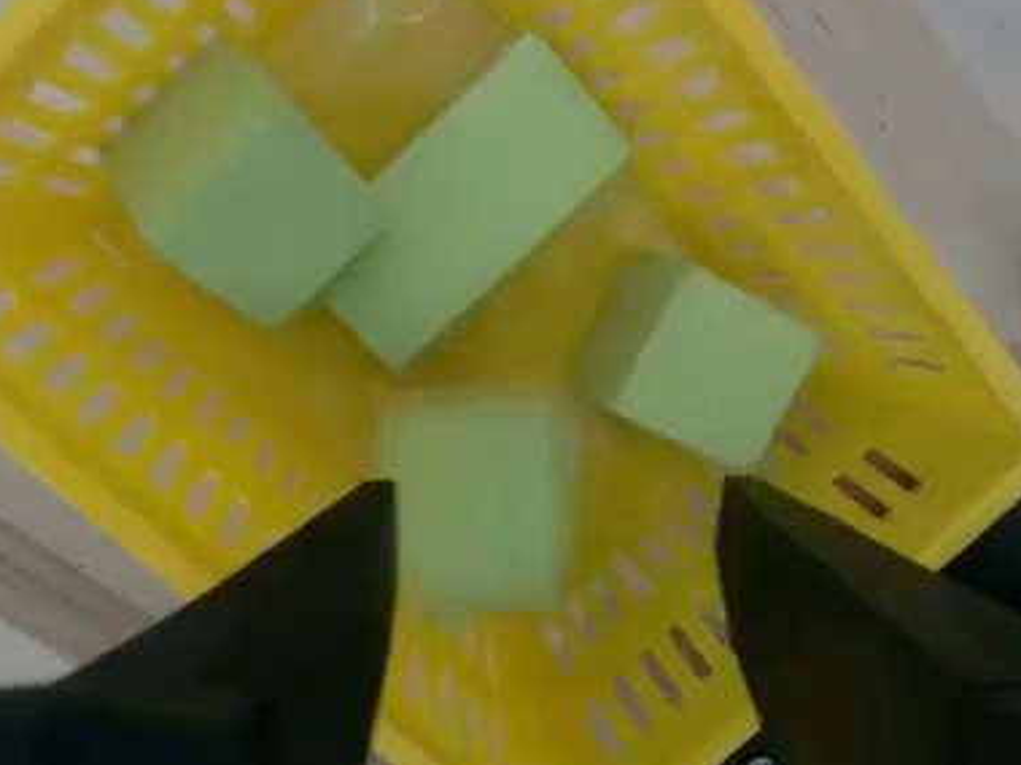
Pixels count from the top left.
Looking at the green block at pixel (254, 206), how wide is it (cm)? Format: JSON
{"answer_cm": 4.0}
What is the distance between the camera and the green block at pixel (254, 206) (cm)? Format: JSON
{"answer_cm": 14.2}
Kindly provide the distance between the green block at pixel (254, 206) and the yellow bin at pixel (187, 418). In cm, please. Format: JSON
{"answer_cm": 4.2}
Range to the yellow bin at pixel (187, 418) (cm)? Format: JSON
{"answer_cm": 15.8}
